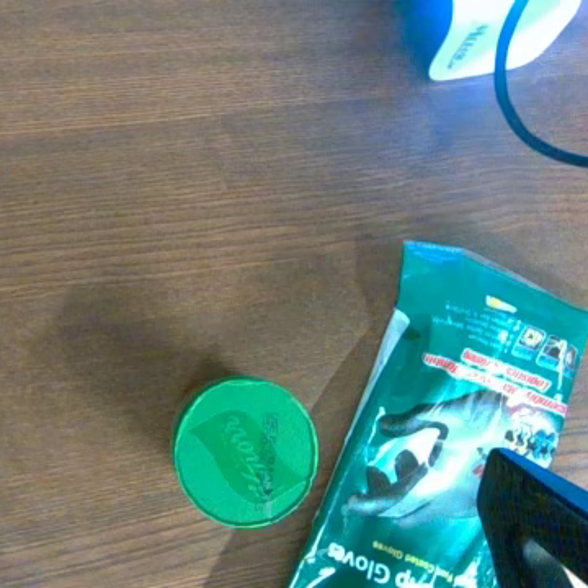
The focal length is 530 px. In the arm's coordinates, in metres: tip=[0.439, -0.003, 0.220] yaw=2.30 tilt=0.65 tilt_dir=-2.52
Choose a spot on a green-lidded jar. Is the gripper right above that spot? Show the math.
Green-lidded jar: pixel (244, 430)
Where the gripper would land: (191, 431)
Offset right in the image ≈ 0.025 m
Offset up in the image ≈ 0.001 m
Image right, in the arm's axes = (cos(yaw), sin(yaw)) = (cos(2.30), sin(2.30)) = (-0.666, 0.746)
Image up, in the arm's axes = (-sin(yaw), cos(yaw)) = (-0.746, -0.666)
Move = offset right × image right + offset up × image up = 0.025 × (-0.666, 0.746) + 0.001 × (-0.746, -0.666) = (-0.017, 0.018) m
Goal = tip + move = (0.439, -0.003) + (-0.017, 0.018) = (0.422, 0.015) m
Distance to move = √((-0.017)² + 0.018²) = 0.025 m
Lined up (within 0.02 m)? 0.025 ≥ 0.02, so no
